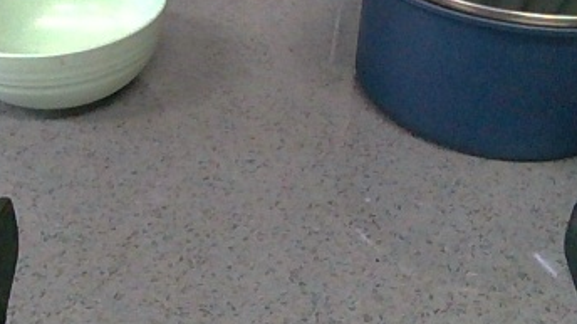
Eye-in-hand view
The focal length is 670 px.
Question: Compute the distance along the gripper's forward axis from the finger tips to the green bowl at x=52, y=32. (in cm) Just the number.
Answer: 32

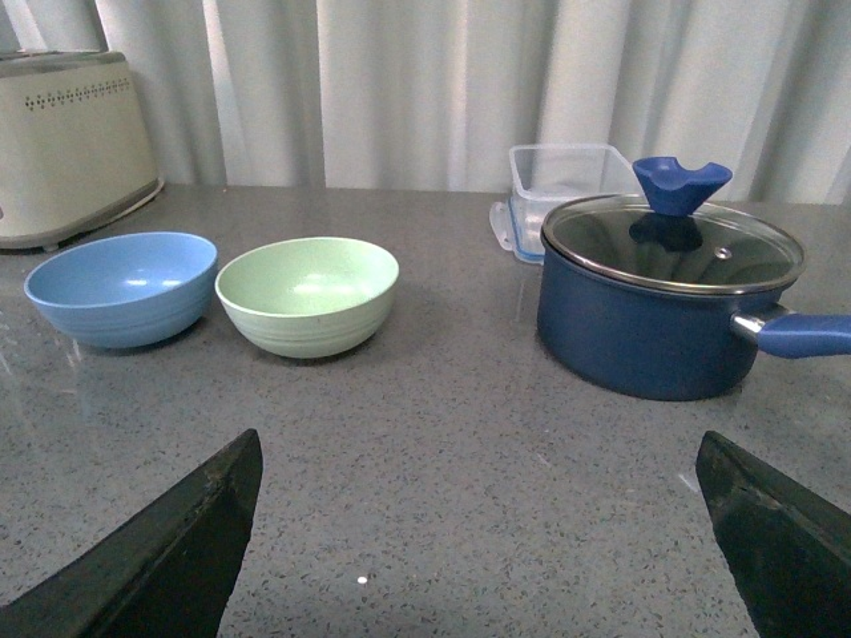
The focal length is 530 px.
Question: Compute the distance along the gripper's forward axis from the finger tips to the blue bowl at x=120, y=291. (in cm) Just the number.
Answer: 33

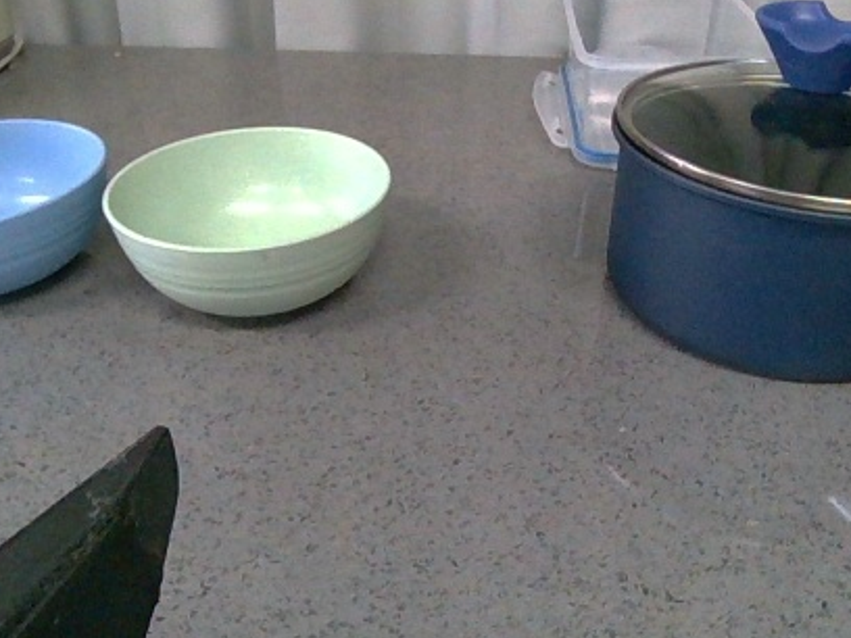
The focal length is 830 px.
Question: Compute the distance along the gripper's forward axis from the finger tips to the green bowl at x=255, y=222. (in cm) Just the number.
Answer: 33

